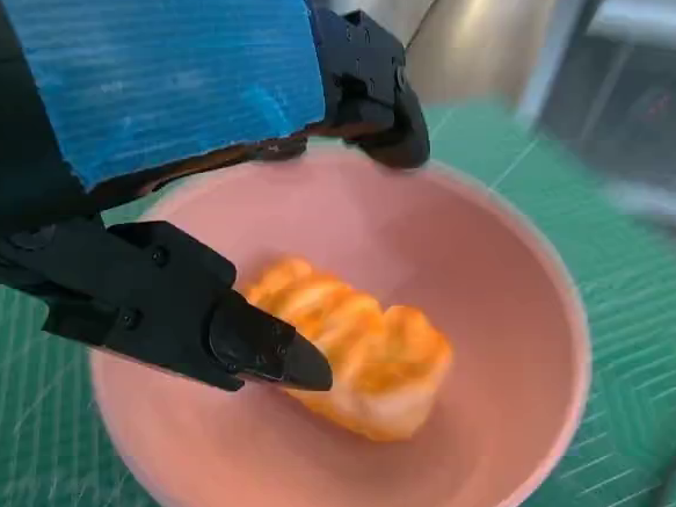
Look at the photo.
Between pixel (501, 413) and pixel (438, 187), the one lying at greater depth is pixel (438, 187).
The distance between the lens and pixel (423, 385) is 0.19 meters.
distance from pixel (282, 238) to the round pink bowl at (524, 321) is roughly 0.13 meters
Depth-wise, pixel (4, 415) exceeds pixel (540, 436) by 0.08 meters.
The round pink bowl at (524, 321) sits 0.21 meters from the camera.
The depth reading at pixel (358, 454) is 0.21 meters.
